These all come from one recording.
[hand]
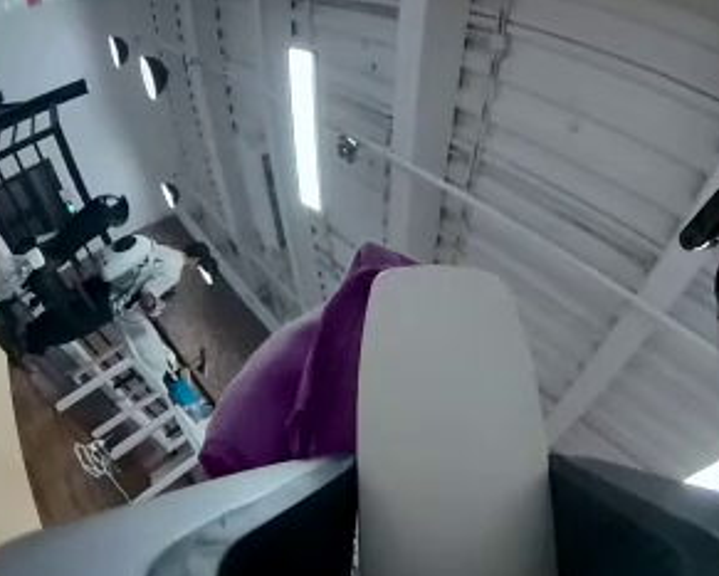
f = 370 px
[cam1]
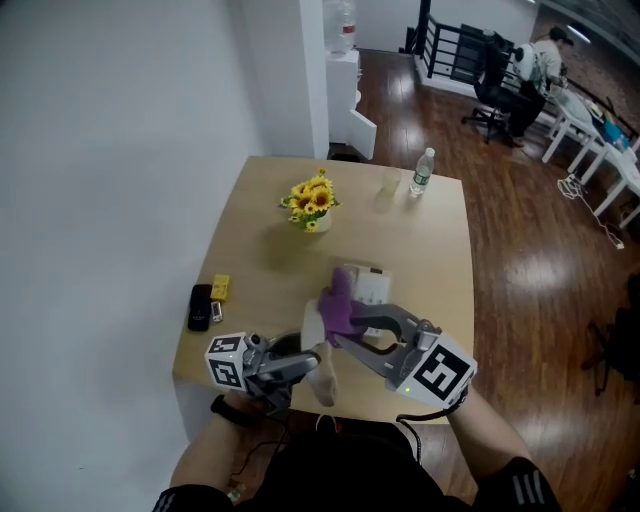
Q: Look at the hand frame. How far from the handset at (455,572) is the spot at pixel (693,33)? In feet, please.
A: Approx. 6.3 feet.
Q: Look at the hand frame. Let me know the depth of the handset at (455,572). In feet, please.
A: Approx. 0.2 feet.
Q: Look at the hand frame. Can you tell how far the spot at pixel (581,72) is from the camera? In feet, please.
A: Approx. 4.7 feet.
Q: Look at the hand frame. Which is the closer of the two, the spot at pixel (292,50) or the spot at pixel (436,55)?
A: The spot at pixel (436,55).
